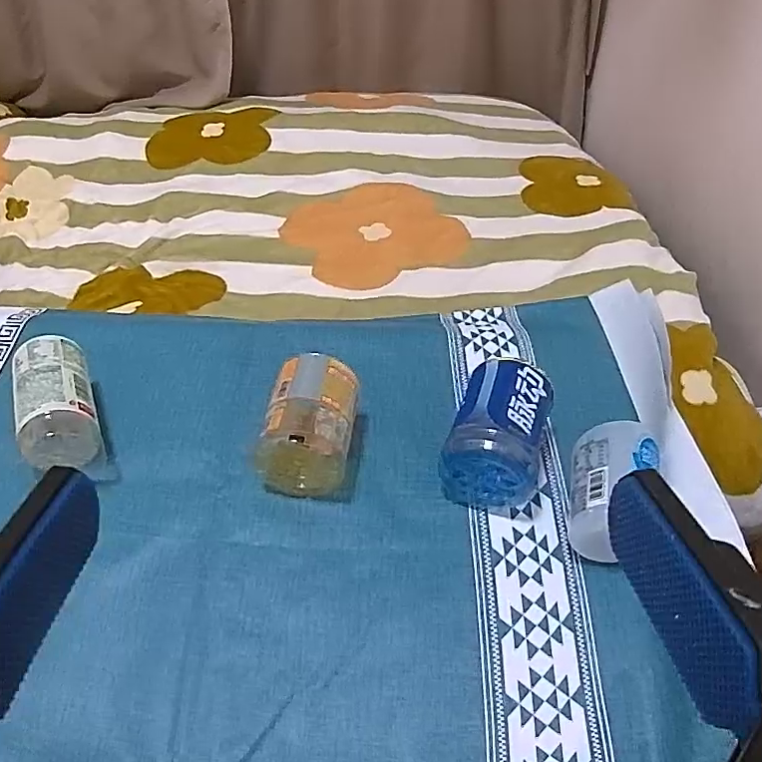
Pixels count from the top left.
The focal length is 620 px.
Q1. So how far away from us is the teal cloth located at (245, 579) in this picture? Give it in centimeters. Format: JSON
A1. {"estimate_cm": 34.9}

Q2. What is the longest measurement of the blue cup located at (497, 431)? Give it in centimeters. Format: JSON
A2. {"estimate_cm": 10.4}

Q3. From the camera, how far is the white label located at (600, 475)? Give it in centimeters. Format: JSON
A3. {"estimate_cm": 34.4}

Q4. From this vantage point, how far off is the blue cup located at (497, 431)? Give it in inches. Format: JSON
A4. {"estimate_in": 14.3}

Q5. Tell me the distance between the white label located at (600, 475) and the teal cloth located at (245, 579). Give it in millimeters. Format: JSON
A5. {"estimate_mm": 228}

